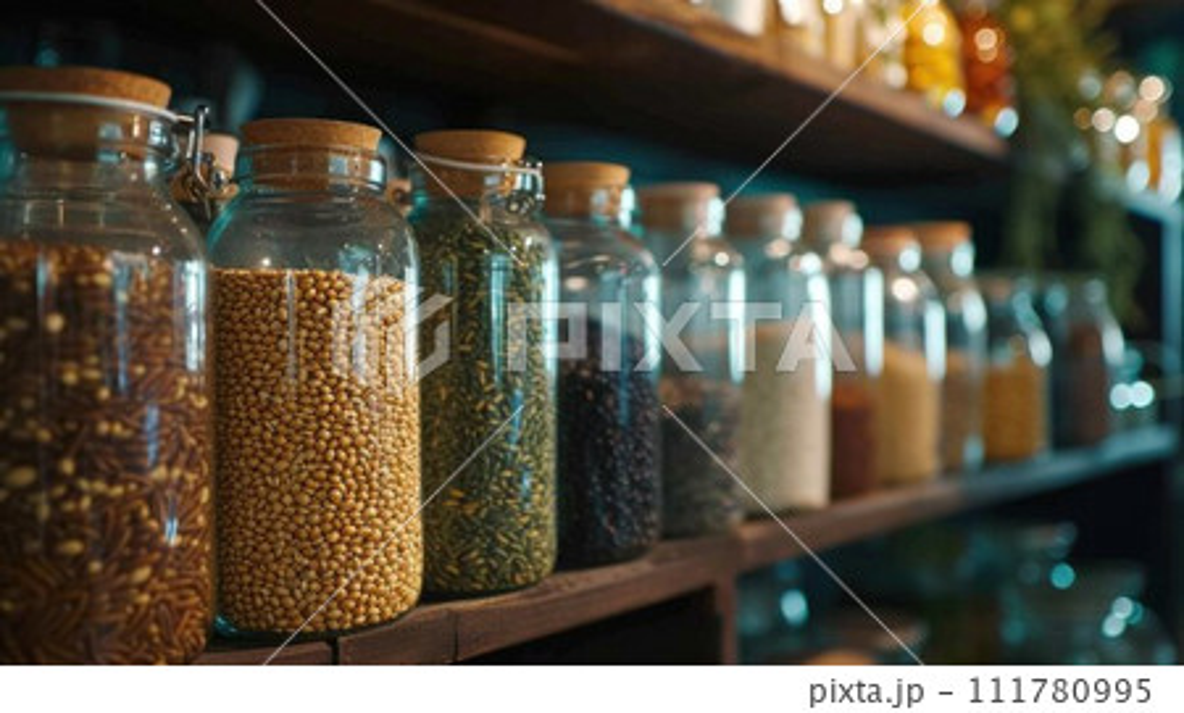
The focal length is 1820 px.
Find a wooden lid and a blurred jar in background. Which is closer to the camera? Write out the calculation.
Wooden lid: at (311, 132), depth ≈ 88.3 cm
Blurred jar in background: at (782, 359), depth ≈ 124.0 cm
Depths: 88.3 < 124.0
Answer: wooden lid
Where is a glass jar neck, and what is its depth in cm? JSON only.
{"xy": [309, 169], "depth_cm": 88.3}
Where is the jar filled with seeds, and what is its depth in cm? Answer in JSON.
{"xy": [317, 388], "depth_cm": 85.0}
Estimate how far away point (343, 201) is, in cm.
88.9
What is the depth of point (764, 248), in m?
1.291
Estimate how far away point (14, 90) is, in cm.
77.7
